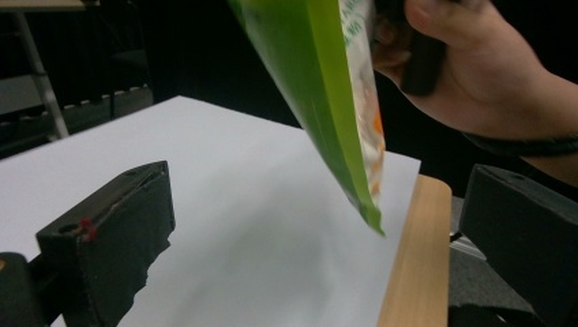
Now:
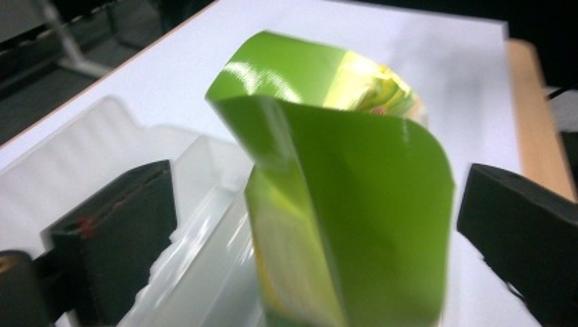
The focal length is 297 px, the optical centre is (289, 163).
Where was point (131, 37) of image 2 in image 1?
hidden
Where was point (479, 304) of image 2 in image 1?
out of view
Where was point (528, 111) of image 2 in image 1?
[423, 271]
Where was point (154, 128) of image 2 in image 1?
out of view
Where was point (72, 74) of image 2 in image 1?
hidden
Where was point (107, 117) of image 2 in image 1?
out of view
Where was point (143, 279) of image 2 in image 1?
on the gripper
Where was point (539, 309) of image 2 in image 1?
on the gripper
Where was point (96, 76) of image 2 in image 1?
hidden
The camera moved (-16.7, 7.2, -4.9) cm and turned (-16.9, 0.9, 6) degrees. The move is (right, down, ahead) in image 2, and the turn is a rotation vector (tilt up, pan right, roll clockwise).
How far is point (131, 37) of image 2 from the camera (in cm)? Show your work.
Same point in image 1: hidden, so can't triangulate
Estimated depth ≈ 176.9 cm
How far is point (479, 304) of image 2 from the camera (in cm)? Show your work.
Same point in image 1: out of view, so can't triangulate
Estimated depth ≈ 20.4 cm
